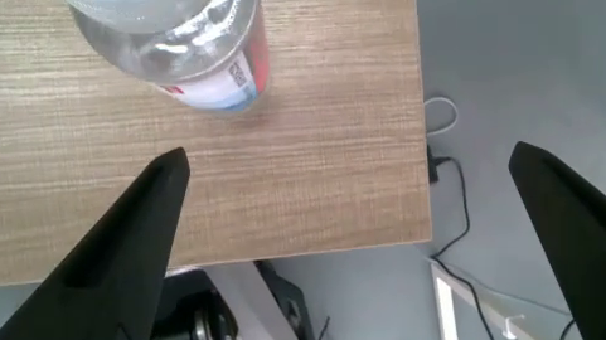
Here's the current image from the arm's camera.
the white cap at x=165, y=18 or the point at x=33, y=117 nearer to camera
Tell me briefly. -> The white cap at x=165, y=18 is nearer.
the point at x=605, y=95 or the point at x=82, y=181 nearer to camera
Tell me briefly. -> The point at x=82, y=181 is nearer.
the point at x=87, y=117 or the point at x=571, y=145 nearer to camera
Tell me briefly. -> The point at x=87, y=117 is nearer.
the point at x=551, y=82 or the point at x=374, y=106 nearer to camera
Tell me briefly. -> The point at x=374, y=106 is nearer.
